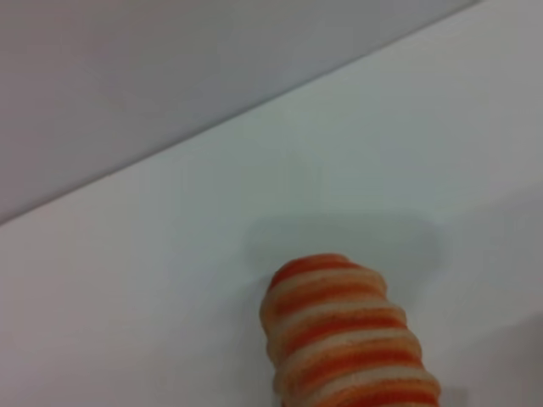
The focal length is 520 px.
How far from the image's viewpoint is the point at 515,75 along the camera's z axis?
0.316m

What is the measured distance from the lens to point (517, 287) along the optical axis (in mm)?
264

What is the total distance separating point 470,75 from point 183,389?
0.251m

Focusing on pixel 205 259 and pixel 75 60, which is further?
pixel 205 259

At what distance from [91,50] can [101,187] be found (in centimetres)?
10.9

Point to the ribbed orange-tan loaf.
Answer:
(344, 340)

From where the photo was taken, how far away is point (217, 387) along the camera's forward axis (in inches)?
10.77

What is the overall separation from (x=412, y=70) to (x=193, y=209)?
16.5cm

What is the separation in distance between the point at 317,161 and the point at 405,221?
0.213 feet

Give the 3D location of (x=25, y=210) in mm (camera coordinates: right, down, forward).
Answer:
(-160, 3, 347)

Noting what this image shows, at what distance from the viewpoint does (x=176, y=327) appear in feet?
0.958

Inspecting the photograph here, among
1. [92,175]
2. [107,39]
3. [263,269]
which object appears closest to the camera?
[107,39]

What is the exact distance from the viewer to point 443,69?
328 mm

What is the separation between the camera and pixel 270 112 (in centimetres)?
34.1

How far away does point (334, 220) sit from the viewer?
300 mm

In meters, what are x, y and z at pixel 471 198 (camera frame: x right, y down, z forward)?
(0.114, -0.004, 0.289)

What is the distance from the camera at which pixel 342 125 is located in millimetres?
326

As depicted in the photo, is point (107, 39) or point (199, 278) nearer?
point (107, 39)
